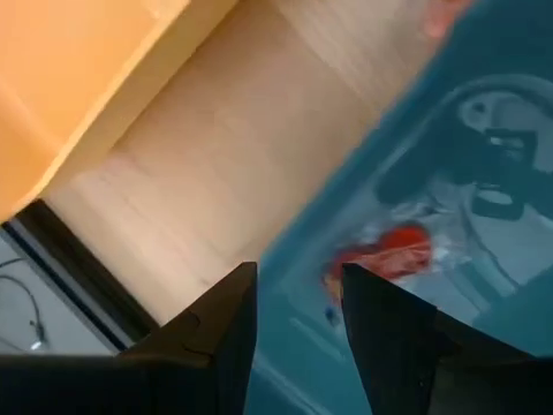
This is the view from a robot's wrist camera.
Lateral shift needed to align the end effector with the yellow bin @ column 35, row 74? Tell me briefly.

Maybe 0.126 m to the left.

Point the gripper at the yellow bin @ column 35, row 74: going by the camera picture, up or down? Tell me briefly.

Up.

Distance the end effector must still advance to draw level with the yellow bin @ column 35, row 74? Tell me briefly.

0.095 m forward.

